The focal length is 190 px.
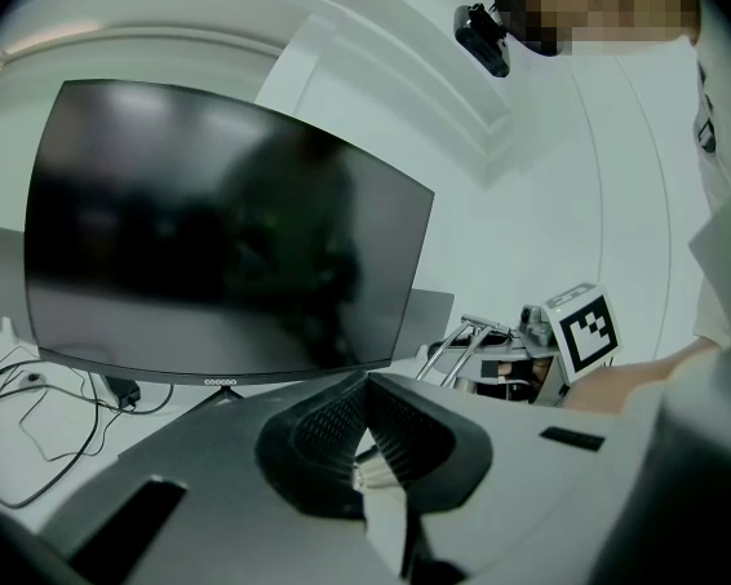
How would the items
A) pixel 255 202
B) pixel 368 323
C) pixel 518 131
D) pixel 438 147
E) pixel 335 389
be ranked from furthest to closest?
pixel 518 131
pixel 438 147
pixel 368 323
pixel 255 202
pixel 335 389

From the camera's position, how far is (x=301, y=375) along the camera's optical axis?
29.1cm

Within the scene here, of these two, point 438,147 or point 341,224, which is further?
point 438,147

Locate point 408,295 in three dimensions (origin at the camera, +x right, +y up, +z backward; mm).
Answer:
(84, -5, -371)

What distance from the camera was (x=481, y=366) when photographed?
0.548 ft

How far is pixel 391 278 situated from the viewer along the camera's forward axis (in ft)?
1.093

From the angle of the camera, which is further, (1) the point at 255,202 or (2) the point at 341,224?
(2) the point at 341,224

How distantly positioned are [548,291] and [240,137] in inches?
41.00

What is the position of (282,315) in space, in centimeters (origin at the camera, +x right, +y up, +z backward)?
(-11.1, -3.2, -24.8)

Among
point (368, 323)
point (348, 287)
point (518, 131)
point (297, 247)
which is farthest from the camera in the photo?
point (518, 131)

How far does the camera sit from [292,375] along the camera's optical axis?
0.926ft

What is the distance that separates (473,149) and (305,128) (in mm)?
908

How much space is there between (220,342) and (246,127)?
0.259 m

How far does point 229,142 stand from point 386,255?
0.263 metres

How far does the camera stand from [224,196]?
17.0 cm

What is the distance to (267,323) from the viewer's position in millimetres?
240

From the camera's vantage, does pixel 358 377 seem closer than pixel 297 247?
Yes

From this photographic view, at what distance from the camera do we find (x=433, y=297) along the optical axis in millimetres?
634

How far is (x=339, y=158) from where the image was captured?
222 millimetres

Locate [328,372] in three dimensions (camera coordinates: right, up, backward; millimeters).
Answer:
(-63, -137, -319)

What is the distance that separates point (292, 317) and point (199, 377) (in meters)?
0.156

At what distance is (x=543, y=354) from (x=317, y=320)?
0.884 feet

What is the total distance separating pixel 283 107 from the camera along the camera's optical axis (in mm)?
313
